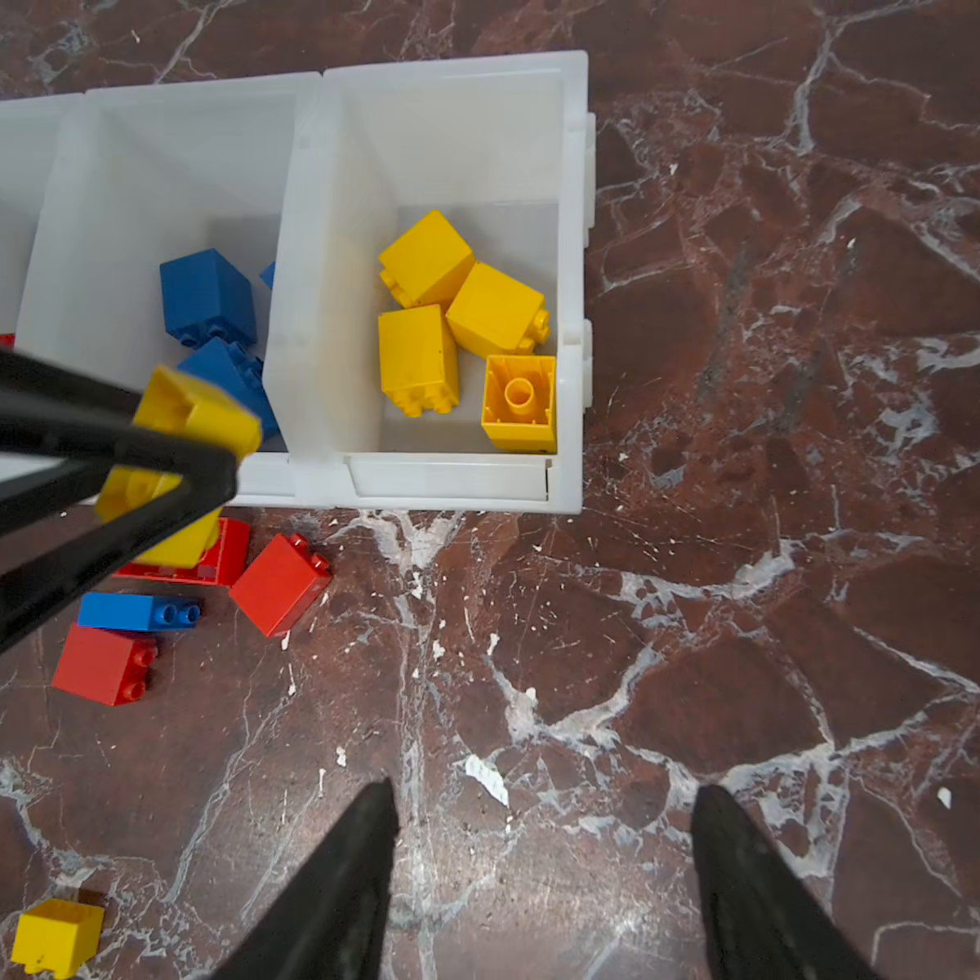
### Distance and direction, both horizontal and vertical, from the gripper's aim to the blue lego seen at (205, 287), in cm? Round it.
Roughly 17 centimetres left and 5 centimetres up.

### Should you shift left or right to be lined up with the yellow brick seen at (58, 927)?
Left, no doubt.

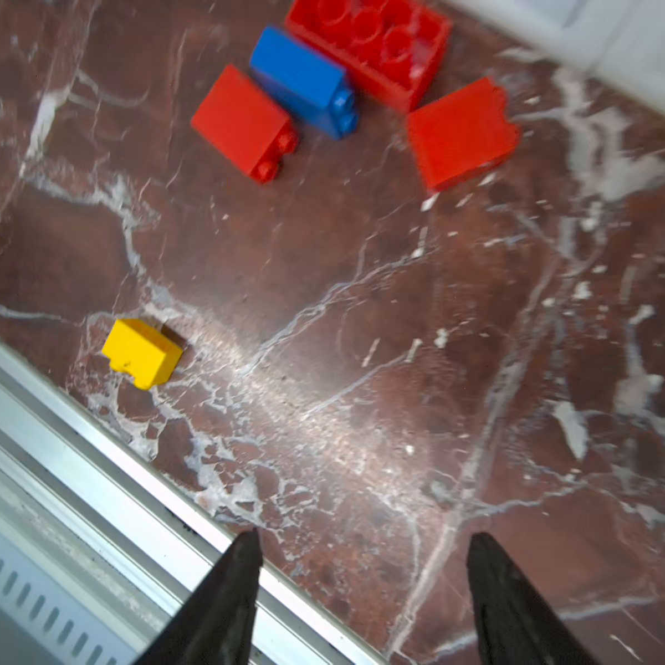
### Distance and direction, both horizontal and vertical, from the gripper's aim to the blue lego seen at (297, 75), in cm? Round it.
Roughly 2 centimetres left and 11 centimetres up.

### Should you shift left or right to be lined up with the small red studded plastic brick seen at (463, 134)?
Right, no doubt.

